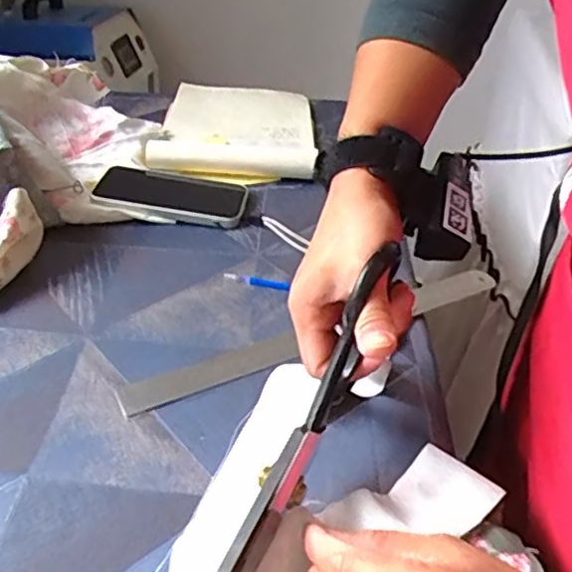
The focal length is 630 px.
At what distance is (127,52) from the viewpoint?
50.36 inches

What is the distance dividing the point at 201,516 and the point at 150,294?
0.710 feet

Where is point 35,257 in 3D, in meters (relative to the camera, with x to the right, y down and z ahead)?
(-0.227, -0.026, 0.553)

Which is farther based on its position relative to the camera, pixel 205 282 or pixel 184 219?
pixel 184 219

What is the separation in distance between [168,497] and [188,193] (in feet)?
1.17

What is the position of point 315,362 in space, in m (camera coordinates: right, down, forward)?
(0.017, 0.045, 0.387)

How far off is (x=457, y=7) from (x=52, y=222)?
1.311ft

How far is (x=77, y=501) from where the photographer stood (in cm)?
36.9

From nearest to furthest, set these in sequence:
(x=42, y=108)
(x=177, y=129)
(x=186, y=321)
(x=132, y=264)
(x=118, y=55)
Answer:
(x=186, y=321), (x=132, y=264), (x=42, y=108), (x=177, y=129), (x=118, y=55)

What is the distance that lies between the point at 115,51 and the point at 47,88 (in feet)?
2.00

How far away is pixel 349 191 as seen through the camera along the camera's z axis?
378mm

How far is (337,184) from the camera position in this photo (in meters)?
0.39

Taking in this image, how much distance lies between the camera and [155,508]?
14.58 inches

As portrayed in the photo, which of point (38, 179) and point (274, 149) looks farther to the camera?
point (274, 149)

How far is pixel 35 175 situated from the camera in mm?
614

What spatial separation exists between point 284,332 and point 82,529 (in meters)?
0.20

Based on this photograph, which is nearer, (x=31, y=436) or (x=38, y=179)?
(x=31, y=436)

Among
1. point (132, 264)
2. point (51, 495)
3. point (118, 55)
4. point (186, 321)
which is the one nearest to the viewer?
point (51, 495)

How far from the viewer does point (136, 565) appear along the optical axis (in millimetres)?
341

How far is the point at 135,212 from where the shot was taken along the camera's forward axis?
608mm

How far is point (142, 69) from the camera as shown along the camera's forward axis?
132.6 centimetres

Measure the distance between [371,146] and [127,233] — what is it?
299 millimetres

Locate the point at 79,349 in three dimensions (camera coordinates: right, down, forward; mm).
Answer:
(-156, 47, 467)
